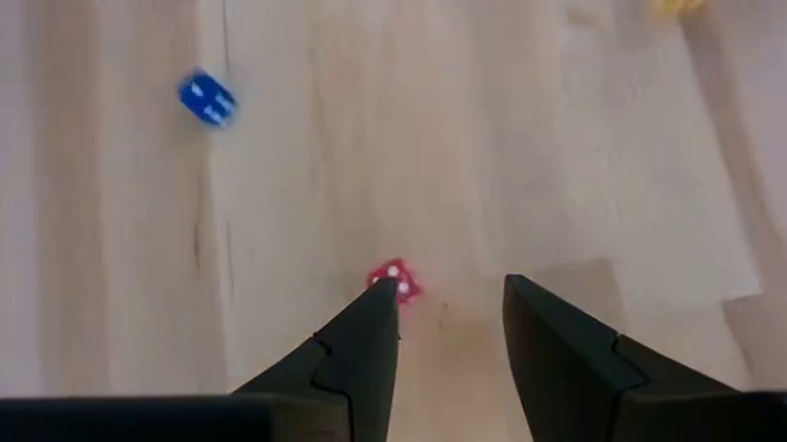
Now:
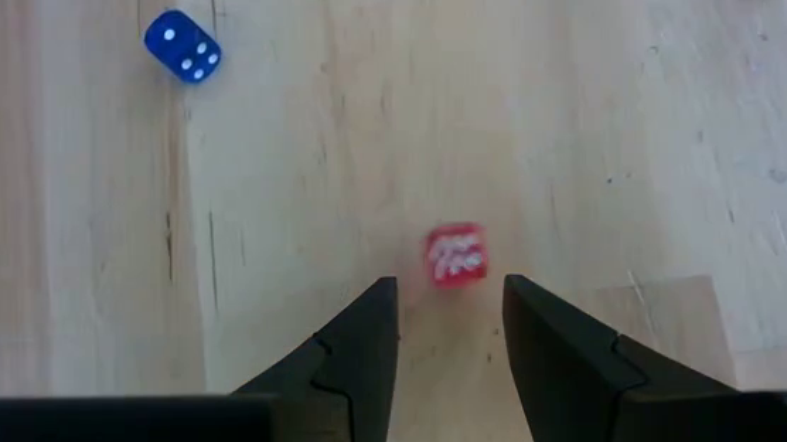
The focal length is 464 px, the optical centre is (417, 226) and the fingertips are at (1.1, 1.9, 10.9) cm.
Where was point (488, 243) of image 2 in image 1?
[440, 244]
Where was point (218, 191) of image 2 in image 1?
[235, 207]
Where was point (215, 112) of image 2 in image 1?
[232, 146]
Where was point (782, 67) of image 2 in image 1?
[658, 90]
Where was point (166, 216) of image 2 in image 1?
[194, 227]
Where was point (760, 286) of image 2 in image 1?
[648, 264]
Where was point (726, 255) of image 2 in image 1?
[620, 240]
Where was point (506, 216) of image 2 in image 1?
[453, 220]
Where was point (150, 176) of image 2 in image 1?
[182, 197]
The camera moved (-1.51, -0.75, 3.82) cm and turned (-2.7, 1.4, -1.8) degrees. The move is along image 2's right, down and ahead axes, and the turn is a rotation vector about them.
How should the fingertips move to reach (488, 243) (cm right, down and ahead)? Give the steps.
Match in image 1: (440, 244)
Lens distortion: small
Corrected for the turn = (440, 244) rotated by (2.7, -1.4, 1.8) degrees = (428, 223)
Disparity in x = 428 - 488 = -60 px
Pixels from centre = 428 - 417 = 11 px
Depth = (focal length × move right - pixels from centre × move ahead) / disparity = (464 × (-1.51) - 11 × 3.82) / (-60) = (-700.64 - 42.02) / (-60) = -742.66 / (-60) = 12.4 cm
Right of the camera = (x - centre x) × depth / focal length = (488 - 417) × 12.4 / 464 = 1.9 cm
Down from the camera = (y - centre y) × depth / focal length = (243 - 226) × 12.4 / 464 = 0.5 cm
Offset = (right, down, depth) - fingertips = (1.9, 0.5, 12.4) - (1.1, 1.9, 10.9) = (0.8, -1.4, 1.5) cm
If I closed now, would that point be between the fingertips? no
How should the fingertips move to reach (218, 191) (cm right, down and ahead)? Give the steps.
Match in image 1: (235, 207)
Lens distortion: small
Corrected for the turn = (235, 207) rotated by (2.7, -1.4, 1.8) degrees = (222, 179)
Disparity in y = 179 - 191 = -12 px
Pixels from centre = 179 - 226 = -47 px
Depth = (focal length × move down - pixels from centre × move ahead) / disparity = (464 × (-0.75) - (-47) × 3.82) / (-12) = (-348 - (-179.54)) / (-12) = -168.46 / (-12) = 14.0 cm
Right of the camera = (x - centre x) × depth / focal length = (218 - 417) × 14.0 / 464 = -6.0 cm
Down from the camera = (y - centre y) × depth / focal length = (191 - 226) × 14.0 / 464 = -1.1 cm
Offset = (right, down, depth) - fingertips = (-6.0, -1.1, 14.0) - (1.1, 1.9, 10.9) = (-7.1, -3.0, 3.1) cm
If I closed now, would that point be between the fingertips? no
